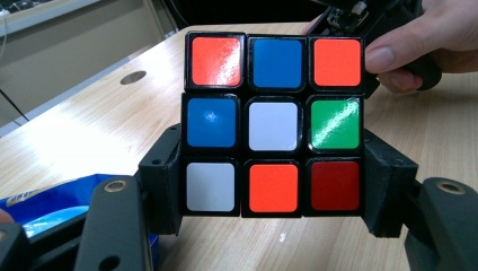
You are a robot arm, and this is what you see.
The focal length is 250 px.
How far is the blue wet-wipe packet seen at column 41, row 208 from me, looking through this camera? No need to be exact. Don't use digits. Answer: Eighteen centimetres.
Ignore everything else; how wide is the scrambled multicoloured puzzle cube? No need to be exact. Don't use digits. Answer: Six centimetres.
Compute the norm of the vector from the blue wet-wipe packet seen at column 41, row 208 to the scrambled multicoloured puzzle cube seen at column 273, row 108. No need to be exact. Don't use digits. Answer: Twenty centimetres.
